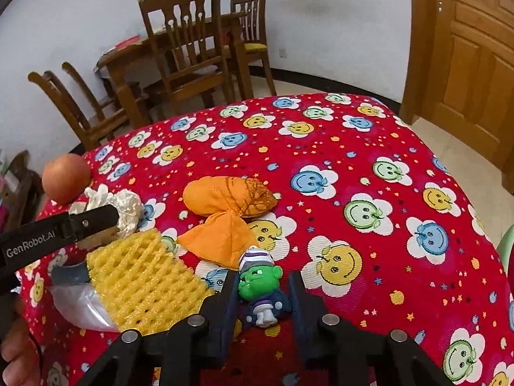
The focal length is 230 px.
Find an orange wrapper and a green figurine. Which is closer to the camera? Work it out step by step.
Orange wrapper: pixel (226, 207), depth ~ 14.1 cm
Green figurine: pixel (260, 284), depth ~ 10.9 cm
Compare the depths: 10.9 < 14.1
Closer: green figurine
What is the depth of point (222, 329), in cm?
7.6
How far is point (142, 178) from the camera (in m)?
0.212
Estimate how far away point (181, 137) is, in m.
0.250
